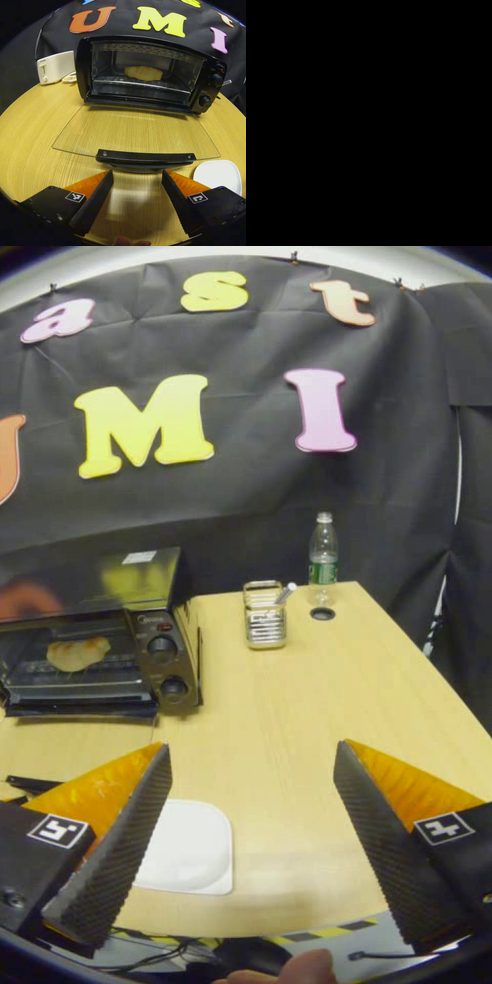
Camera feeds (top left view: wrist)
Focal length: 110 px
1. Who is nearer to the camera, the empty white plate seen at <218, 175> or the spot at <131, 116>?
empty white plate seen at <218, 175>
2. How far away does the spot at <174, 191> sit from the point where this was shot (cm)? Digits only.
8.1
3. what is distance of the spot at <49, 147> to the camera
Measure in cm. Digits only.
17.0
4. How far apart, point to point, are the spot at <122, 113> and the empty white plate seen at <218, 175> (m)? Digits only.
0.250
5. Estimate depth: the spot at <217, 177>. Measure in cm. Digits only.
11.3
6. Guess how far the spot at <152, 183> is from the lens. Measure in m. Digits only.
0.130
